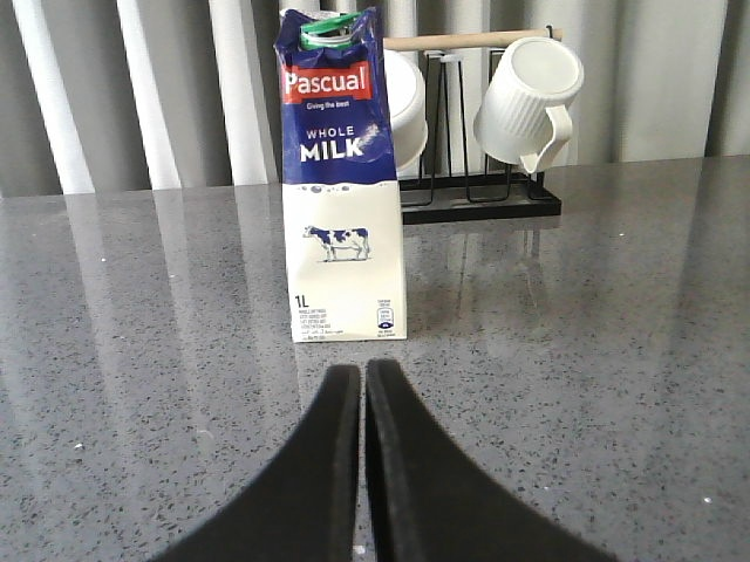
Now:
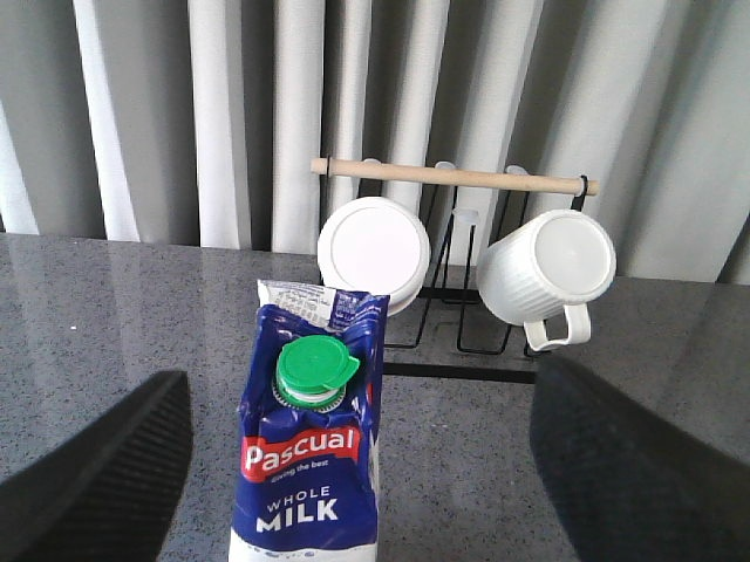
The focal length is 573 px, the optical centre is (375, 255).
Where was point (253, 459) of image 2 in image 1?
[290, 82]
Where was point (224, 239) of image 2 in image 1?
[253, 174]
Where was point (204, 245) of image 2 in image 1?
[236, 183]
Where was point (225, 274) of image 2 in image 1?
[258, 194]
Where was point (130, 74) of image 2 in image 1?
[161, 30]
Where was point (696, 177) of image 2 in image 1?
[661, 56]
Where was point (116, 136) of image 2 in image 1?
[154, 85]
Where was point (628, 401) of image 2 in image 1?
on the gripper
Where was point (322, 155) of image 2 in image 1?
hidden
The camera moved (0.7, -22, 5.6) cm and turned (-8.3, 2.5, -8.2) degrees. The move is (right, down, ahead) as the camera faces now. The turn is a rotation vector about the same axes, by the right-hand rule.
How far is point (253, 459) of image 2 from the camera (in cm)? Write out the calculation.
Match in image 1: (290, 82)
Lens distortion: small
Without the rotation = (290, 82) rotated by (8.3, -2.5, 8.2) degrees = (292, -28)
Parallax in y = -28 - 459 = -487 px
Pixels from centre = -28 - 255 = -283 px
Depth = (focal length × move down - pixels from centre × move ahead) / parallax = (573 × (-22) - (-283) × 5.6) / (-487) = (-12606 - (-1584.8)) / (-487) = -11021.2 / (-487) = 22.6 cm
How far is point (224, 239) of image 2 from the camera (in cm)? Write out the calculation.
Match in image 1: (253, 174)
Lens distortion: small
Without the rotation = (253, 174) rotated by (8.3, -2.5, 8.2) degrees = (242, 66)
Parallax in y = 66 - 239 = -173 px
Pixels from centre = 66 - 255 = -189 px
Depth = (focal length × move down - pixels from centre × move ahead) / parallax = (573 × (-22) - (-189) × 5.6) / (-173) = (-12606 - (-1058.4)) / (-173) = -11547.6 / (-173) = 66.7 cm
